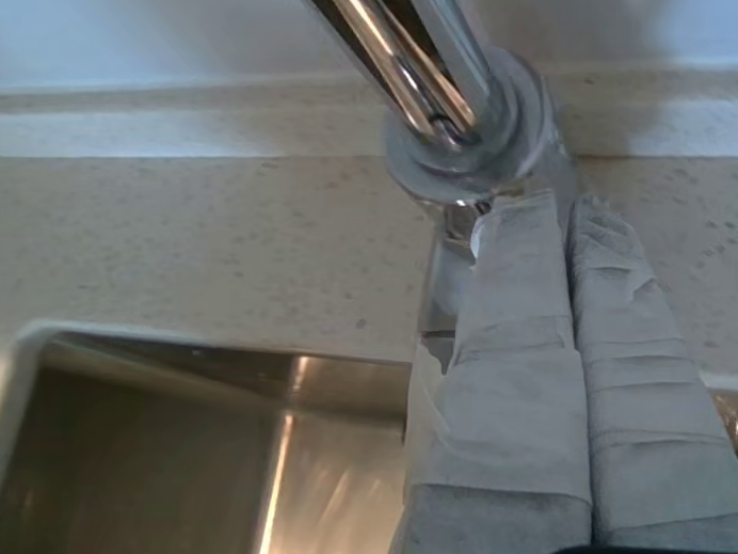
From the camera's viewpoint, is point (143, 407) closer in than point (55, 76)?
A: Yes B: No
B
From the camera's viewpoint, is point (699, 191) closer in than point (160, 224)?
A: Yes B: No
A
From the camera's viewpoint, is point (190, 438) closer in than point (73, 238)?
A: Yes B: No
B
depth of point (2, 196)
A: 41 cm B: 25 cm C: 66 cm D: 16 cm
A
